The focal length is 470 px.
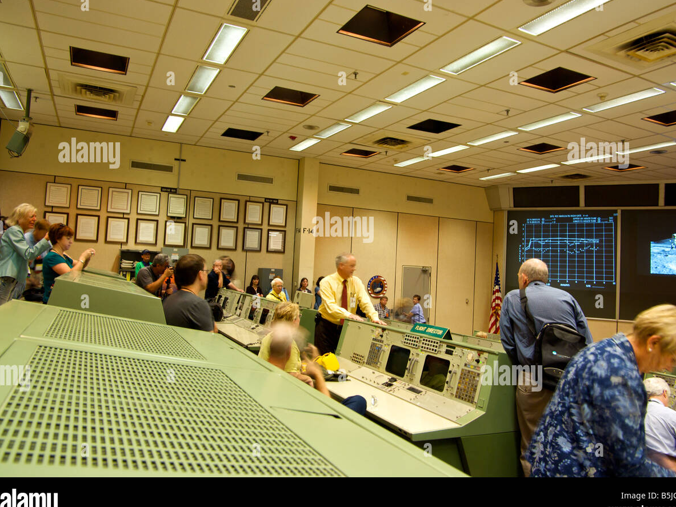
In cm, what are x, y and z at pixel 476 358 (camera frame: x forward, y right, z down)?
(269, 80, 61)

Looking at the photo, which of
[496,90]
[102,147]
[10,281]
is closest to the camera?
[10,281]

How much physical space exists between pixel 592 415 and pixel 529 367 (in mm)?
1418

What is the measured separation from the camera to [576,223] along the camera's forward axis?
32.4ft

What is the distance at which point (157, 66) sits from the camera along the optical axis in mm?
5158

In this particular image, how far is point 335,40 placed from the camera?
14.4 ft

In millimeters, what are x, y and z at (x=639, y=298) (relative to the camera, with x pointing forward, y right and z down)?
(9224, 5999, 889)

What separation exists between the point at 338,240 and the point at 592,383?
813 centimetres

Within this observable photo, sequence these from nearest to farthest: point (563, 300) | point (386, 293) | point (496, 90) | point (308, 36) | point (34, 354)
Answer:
point (34, 354) < point (563, 300) < point (308, 36) < point (496, 90) < point (386, 293)

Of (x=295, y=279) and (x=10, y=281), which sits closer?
(x=10, y=281)

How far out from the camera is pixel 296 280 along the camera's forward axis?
894 cm

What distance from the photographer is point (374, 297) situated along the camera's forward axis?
9686 millimetres

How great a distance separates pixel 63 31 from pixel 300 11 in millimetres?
2378

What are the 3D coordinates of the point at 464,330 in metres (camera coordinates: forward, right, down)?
(10.95, 2.99, 1.82)

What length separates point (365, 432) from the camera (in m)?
0.77

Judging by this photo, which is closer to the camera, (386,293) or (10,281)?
(10,281)

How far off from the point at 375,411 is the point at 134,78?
4902 mm

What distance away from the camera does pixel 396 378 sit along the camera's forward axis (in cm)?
314

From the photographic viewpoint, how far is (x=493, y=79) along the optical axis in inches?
199

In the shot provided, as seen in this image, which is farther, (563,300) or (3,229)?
(3,229)

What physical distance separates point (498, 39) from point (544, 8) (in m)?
0.58

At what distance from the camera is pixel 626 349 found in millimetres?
1466
